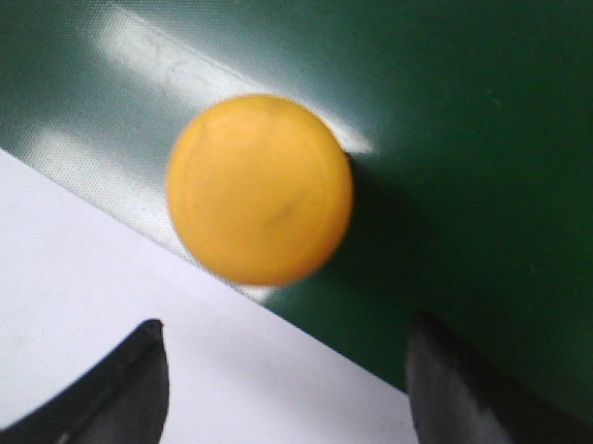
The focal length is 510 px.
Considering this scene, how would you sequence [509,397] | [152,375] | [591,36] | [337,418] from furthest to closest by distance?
[337,418] → [591,36] → [152,375] → [509,397]

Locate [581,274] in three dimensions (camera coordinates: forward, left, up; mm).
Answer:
(168, -92, -17)

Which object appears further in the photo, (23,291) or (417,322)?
(23,291)

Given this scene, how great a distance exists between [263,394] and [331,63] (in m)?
0.17

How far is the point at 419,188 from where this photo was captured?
17.0cm

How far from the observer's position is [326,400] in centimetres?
25.1

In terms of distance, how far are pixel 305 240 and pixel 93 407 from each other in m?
0.04

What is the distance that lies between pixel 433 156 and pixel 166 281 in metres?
0.15

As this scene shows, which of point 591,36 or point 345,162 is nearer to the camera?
point 345,162

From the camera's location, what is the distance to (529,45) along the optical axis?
0.16 m

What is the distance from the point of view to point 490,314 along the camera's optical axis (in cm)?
17.1

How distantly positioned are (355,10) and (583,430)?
137 millimetres

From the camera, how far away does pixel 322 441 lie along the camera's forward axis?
253 mm

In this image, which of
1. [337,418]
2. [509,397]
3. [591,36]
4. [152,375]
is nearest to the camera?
[509,397]

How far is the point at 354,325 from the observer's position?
0.577 ft

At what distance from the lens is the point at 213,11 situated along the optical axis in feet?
0.56

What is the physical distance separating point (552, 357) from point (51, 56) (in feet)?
0.66

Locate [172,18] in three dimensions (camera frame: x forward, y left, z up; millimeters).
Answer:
(172, 42, 69)

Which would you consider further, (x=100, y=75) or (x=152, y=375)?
(x=100, y=75)

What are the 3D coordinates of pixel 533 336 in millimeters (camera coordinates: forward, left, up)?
(171, -78, -37)

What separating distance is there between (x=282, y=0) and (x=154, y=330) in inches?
4.69

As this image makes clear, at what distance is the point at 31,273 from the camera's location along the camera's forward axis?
261mm

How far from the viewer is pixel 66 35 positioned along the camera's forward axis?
17.9 cm
